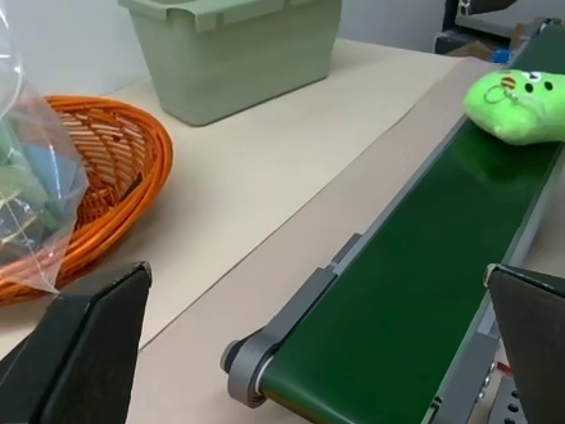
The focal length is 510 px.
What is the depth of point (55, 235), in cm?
34.8
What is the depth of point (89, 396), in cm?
7.0
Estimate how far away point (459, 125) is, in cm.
39.5
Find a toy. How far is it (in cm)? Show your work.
Location: (524, 107)
Edges: (534, 72), (534, 143)
Apparent size = 143 - 72 = 71 px
Real size: about 4.6 cm
Depth = focal length * real size / apparent size = 510 * 4.6 / 71 = 33.0 cm
